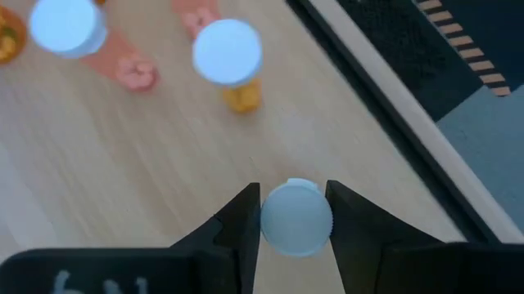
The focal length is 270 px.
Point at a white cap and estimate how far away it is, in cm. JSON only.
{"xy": [228, 44], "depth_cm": 10.4}
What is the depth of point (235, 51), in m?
0.103
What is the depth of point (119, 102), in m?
0.168
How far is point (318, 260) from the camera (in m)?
0.153
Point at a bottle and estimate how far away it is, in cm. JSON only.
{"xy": [70, 31], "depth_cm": 10.5}
